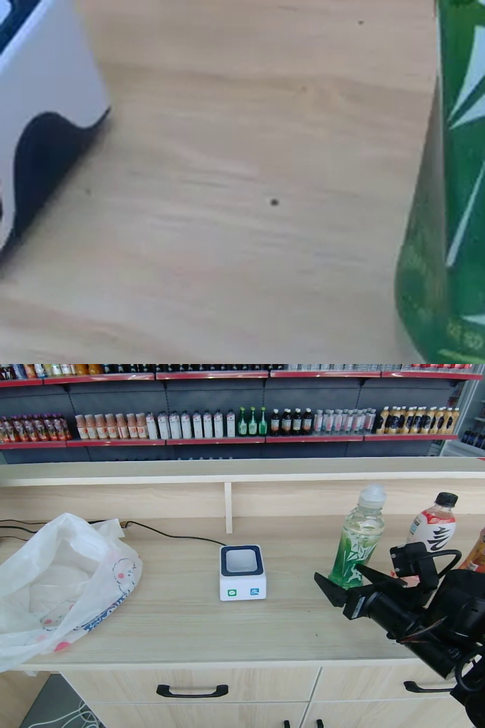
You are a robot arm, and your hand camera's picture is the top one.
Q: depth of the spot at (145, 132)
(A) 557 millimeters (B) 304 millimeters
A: (B)
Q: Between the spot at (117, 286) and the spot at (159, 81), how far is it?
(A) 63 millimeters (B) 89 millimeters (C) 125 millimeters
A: (C)
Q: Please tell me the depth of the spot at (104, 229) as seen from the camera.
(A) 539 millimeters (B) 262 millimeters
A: (B)
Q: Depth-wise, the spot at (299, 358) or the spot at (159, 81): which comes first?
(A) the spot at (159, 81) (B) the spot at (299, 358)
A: (B)
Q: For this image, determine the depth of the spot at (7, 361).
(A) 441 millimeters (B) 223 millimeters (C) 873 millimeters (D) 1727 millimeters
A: (B)
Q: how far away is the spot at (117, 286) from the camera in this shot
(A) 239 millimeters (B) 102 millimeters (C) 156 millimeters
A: (A)
